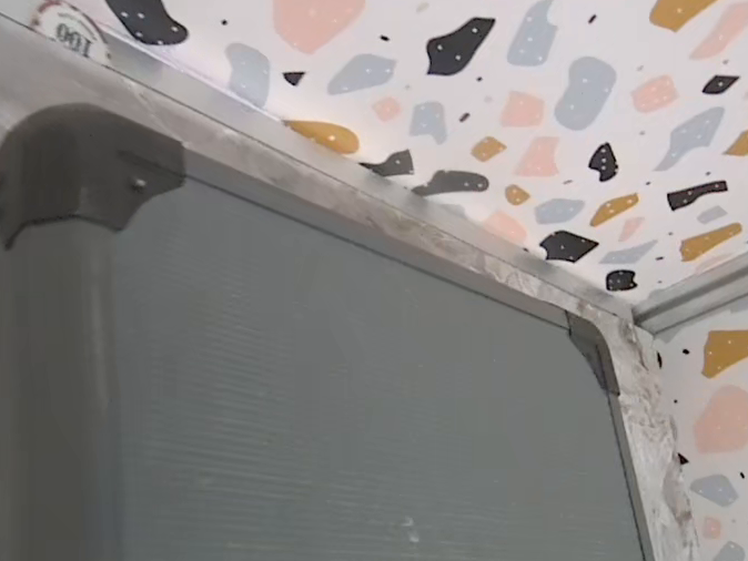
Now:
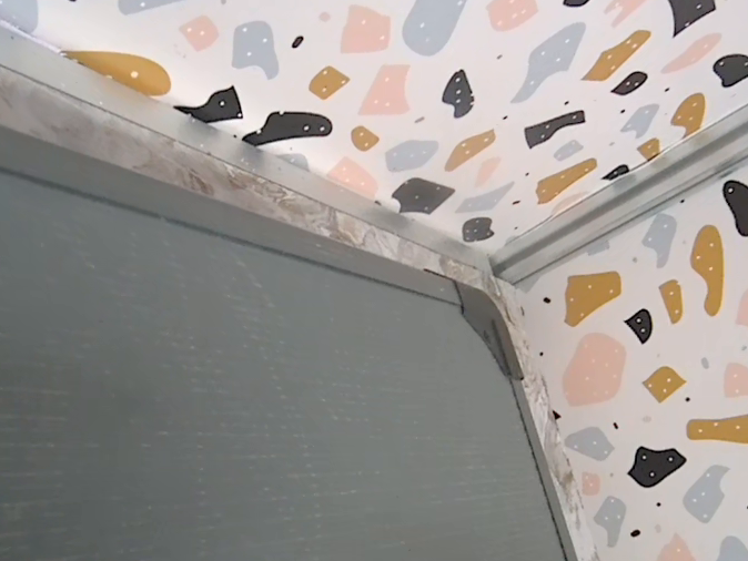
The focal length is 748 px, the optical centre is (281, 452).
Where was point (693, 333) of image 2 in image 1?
out of view
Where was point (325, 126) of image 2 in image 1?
[483, 184]
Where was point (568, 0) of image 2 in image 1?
[707, 89]
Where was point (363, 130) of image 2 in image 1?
[516, 188]
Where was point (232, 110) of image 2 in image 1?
[405, 167]
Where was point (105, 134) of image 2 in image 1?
[307, 183]
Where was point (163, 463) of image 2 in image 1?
[340, 395]
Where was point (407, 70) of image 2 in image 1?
[558, 141]
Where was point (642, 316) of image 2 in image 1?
out of view
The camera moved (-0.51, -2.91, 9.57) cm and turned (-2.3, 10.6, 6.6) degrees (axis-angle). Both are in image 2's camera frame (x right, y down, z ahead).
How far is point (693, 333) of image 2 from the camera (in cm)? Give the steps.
In image 1: out of view, so can't triangulate
Estimated depth ≈ 60.8 cm
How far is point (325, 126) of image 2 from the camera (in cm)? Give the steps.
In image 1: (483, 184)
Lens distortion: small, but non-square pixels can throw off triangulation
Estimated depth ≈ 45.1 cm
